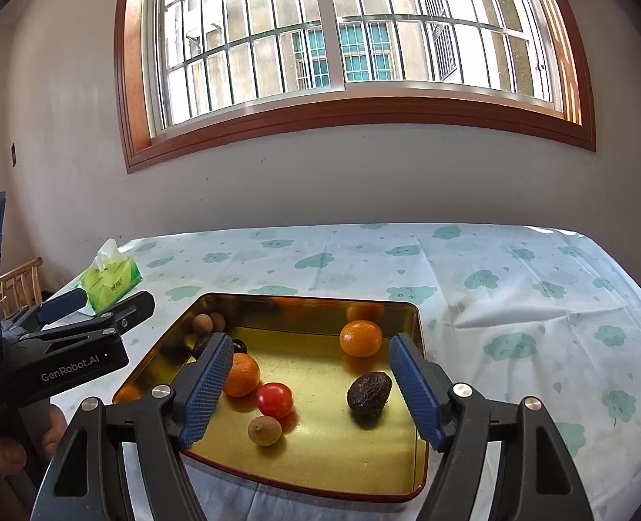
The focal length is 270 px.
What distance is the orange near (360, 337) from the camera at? Roughly 23.3 centimetres.
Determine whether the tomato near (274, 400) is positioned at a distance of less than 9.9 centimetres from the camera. No.
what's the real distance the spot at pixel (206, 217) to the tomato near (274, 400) Roughly 71.7 centimetres.
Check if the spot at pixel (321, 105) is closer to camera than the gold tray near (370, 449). No.
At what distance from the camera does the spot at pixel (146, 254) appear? Roughly 56.9 centimetres.
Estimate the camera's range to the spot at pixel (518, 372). Roughly 18.7 centimetres.
